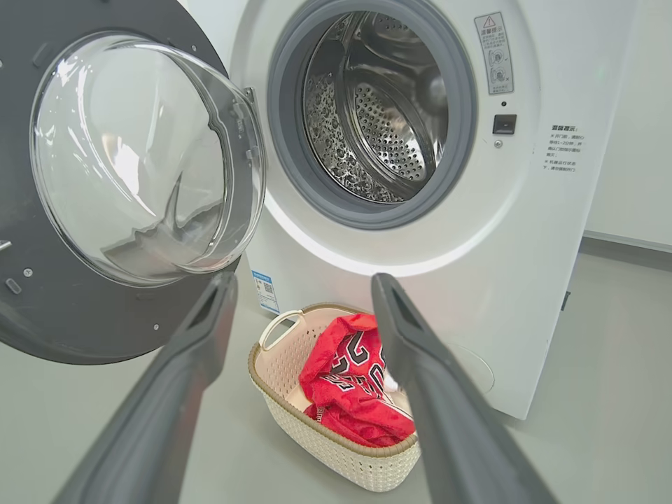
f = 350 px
Seen from the camera, the spot at [153, 339] lies at a depth of 39.3 centimetres.
Seen from the camera, the spot at [576, 160] lies at a depth of 37.7 centimetres.
Seen from the camera, the spot at [522, 210] lies at a depth of 42.2 centimetres.
